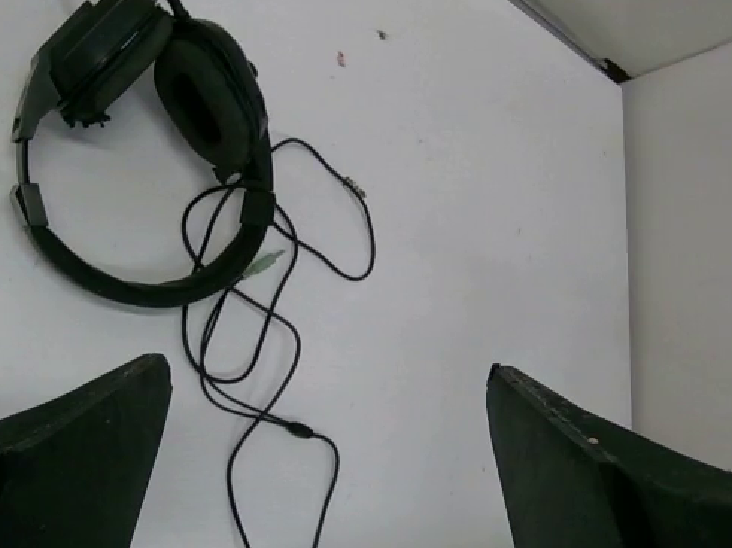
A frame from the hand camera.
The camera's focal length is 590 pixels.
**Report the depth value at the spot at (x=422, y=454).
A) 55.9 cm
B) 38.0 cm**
A)

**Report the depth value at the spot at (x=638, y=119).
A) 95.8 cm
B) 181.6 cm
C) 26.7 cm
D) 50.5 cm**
A)

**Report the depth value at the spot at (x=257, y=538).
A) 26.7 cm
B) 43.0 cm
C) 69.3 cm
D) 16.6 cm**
B)

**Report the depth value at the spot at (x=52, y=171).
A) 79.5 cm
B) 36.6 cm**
B)

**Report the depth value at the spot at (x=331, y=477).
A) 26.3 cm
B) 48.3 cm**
B)

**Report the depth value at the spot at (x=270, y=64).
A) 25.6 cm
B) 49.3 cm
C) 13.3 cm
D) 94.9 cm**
B)

